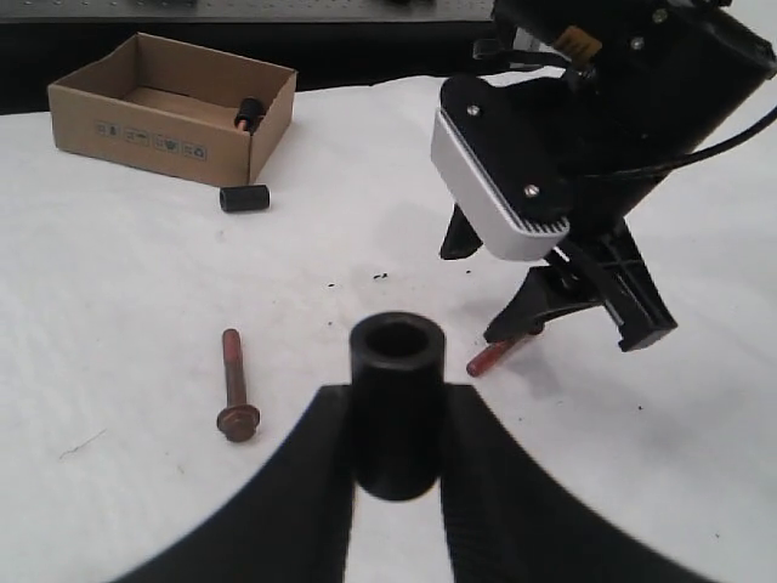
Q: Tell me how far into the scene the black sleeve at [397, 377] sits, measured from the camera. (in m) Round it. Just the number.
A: 0.10
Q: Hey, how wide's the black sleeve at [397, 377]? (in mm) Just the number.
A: 17
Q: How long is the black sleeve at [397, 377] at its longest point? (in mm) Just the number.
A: 35
